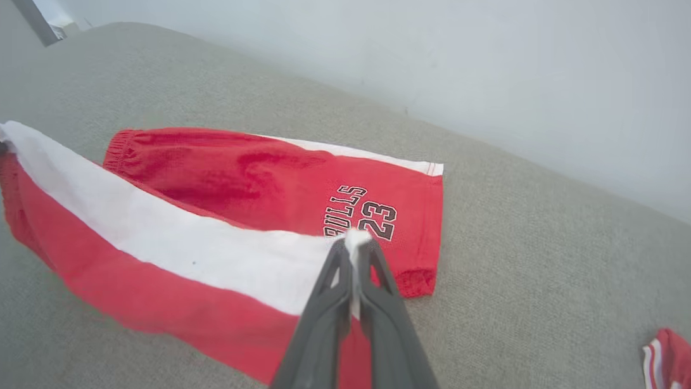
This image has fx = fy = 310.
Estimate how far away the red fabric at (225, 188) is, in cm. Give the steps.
True size ≈ 30.7 cm
Opposite edges: (104, 160), (440, 240)
Size in pixels = √((440 - 104)² + (240 - 160)²) = 345 px
Depth = focal length × true size / size in pixels = 310 × 30.7 / 345 = 27.6 cm
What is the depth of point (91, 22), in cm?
79.5
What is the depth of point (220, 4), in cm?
59.1
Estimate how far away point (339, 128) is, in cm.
37.4
